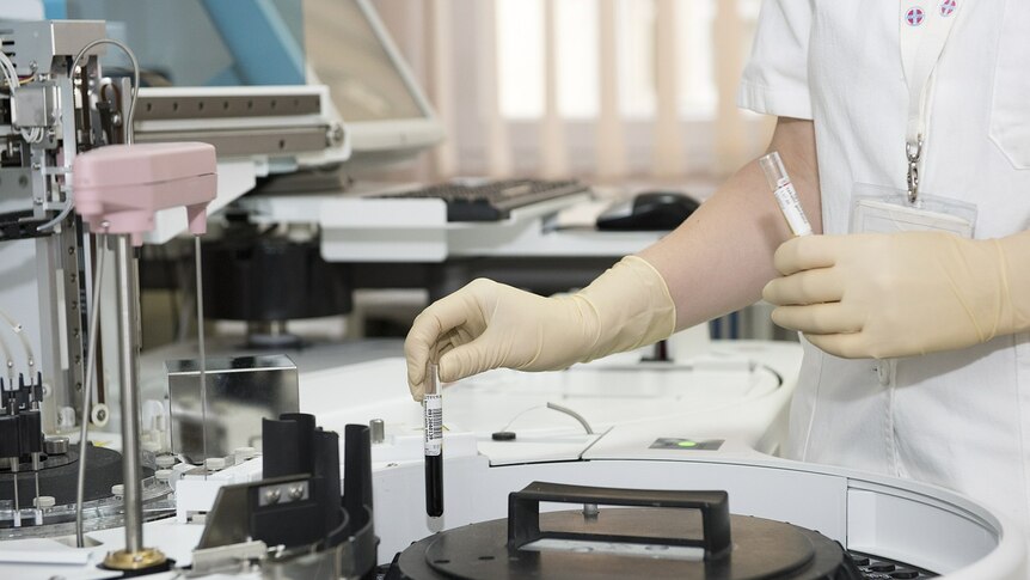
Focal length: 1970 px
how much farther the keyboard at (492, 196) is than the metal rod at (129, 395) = 1.2 meters
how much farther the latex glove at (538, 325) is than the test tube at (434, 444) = 0.2 meters
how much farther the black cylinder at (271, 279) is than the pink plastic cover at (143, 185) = 1.1 meters
